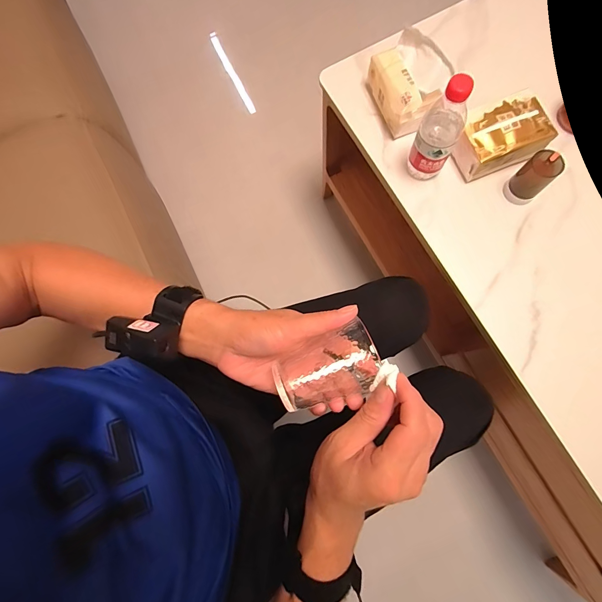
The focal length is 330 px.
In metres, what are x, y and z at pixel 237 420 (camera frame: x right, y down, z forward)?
(-0.086, 0.160, 0.446)

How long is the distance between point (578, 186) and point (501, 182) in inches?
5.24

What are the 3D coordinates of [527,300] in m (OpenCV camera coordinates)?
(0.363, 0.000, 0.537)

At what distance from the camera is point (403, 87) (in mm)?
568

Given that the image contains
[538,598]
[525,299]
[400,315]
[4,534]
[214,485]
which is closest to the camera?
[4,534]

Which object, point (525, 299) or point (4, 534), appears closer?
point (4, 534)

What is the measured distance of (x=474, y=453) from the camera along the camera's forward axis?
1779mm

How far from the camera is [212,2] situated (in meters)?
1.311

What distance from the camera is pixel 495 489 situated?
1.600 m

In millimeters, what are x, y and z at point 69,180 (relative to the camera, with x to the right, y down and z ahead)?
(-553, -288, 798)

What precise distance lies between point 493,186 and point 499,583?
1819 mm

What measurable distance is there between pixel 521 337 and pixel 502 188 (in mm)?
257

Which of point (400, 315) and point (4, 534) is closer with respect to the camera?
point (4, 534)

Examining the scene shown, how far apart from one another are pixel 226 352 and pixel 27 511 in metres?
0.176

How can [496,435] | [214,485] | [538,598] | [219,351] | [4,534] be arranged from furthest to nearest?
[538,598], [496,435], [214,485], [219,351], [4,534]

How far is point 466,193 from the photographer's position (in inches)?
23.00

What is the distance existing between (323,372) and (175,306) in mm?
159

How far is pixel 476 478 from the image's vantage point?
1791 millimetres

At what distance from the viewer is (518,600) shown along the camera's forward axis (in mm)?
1382

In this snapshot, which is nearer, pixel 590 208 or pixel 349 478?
pixel 349 478

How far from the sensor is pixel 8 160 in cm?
70.8

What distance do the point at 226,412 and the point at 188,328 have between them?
0.568 feet

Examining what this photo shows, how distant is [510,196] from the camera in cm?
57.3
